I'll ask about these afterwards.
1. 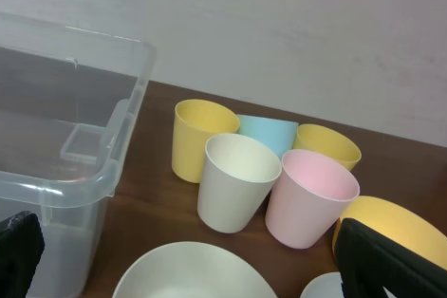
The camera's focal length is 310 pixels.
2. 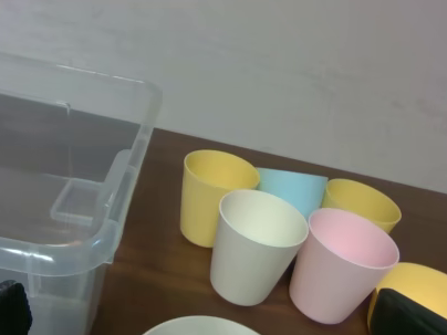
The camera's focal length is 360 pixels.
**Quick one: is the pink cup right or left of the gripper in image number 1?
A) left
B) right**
B

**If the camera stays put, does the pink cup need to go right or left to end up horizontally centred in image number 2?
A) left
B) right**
A

